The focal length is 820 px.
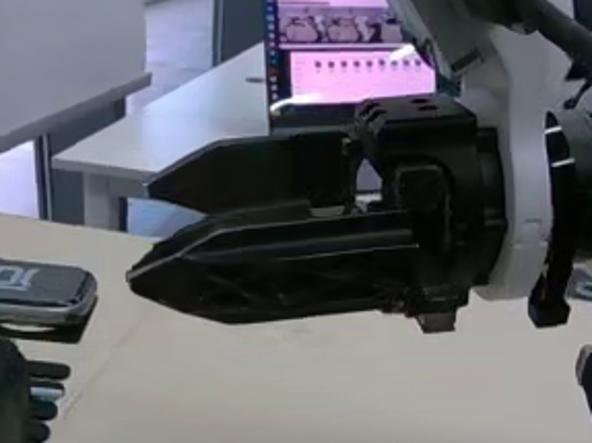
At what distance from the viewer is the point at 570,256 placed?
25.2 centimetres

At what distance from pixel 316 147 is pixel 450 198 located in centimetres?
5.6

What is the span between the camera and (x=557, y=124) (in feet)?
0.839

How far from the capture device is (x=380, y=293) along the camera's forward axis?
0.236m

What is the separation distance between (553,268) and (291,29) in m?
0.978

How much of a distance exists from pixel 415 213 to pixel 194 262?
0.205 ft

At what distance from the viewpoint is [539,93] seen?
234 mm

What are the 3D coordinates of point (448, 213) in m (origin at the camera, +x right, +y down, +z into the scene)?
(0.042, -0.002, 0.232)

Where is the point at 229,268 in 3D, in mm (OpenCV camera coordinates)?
(-18, 13, 223)

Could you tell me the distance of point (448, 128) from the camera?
0.774 ft

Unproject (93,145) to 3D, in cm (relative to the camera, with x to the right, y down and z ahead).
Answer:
(-27.9, -10.3, 112.7)

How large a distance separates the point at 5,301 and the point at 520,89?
15.1 centimetres

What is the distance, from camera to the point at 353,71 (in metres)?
1.222

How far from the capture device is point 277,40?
3.865 ft

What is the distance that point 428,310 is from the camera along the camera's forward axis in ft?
0.805

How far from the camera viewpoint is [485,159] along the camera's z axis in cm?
23.8
